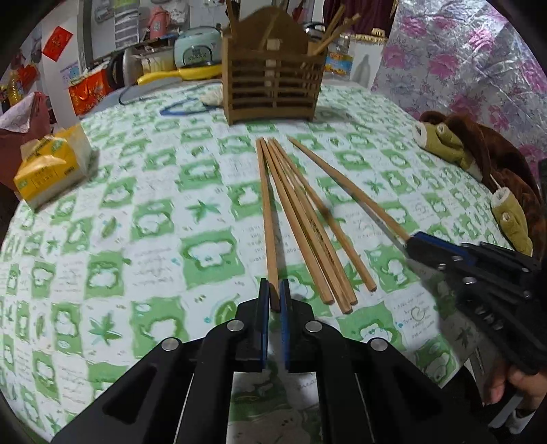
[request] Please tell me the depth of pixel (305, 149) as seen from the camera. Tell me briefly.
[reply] About 24.7 cm.
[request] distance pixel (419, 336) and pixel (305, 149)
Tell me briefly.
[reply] 23.6 cm
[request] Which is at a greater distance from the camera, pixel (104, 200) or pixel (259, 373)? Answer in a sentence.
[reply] Pixel (104, 200) is the farther one.
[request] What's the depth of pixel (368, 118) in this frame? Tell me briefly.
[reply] Approximately 35.7 cm.
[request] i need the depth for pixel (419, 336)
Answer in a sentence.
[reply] I'd estimate 12.0 cm.
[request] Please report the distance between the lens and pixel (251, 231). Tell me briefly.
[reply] Close to 16.8 cm.
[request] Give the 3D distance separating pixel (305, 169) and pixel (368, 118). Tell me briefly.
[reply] About 26.7 cm, straight-line.
